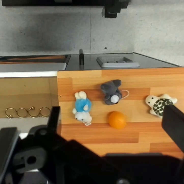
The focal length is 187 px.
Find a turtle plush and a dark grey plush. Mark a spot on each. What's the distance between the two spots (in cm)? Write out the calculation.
Turtle plush: pixel (159, 103), depth ≈ 43.8 cm
Dark grey plush: pixel (111, 91), depth ≈ 42.2 cm
Gap across the image ≈ 11.7 cm
Depth gap = 43.8 − 42.2 = 1.6 cm
Distance = √(gap across the image² + depth gap²) = √(11.7² + 1.6²) = 11.8 cm
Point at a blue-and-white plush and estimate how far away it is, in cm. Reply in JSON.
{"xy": [82, 105], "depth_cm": 43.8}
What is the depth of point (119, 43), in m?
1.048
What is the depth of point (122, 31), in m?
1.028
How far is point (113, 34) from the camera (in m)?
1.032
